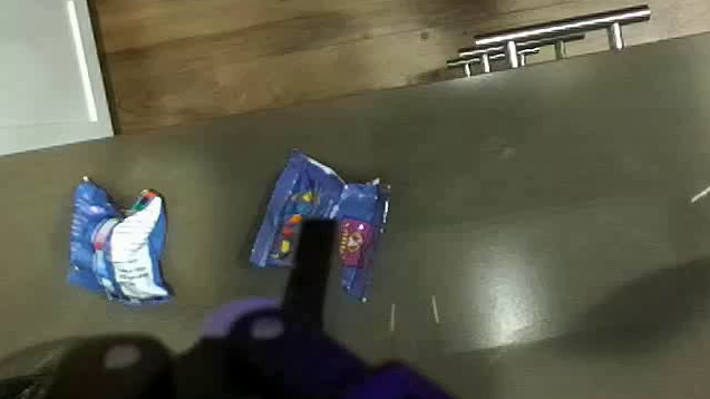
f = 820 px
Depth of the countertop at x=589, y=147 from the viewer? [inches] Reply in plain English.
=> The range from the camera to the countertop at x=589, y=147 is 18.0in.
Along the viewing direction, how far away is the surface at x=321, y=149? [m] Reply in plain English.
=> The range from the camera to the surface at x=321, y=149 is 0.472m.
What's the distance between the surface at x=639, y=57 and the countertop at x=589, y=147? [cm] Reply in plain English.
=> The real-world distance between the surface at x=639, y=57 and the countertop at x=589, y=147 is approximately 5.8cm.
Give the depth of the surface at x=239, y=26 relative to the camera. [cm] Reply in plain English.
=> The estimated depth of the surface at x=239, y=26 from the camera is 136.2cm.
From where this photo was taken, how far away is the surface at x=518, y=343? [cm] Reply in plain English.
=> The surface at x=518, y=343 lies at roughly 47.4cm from the camera.
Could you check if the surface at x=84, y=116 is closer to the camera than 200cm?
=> Yes.
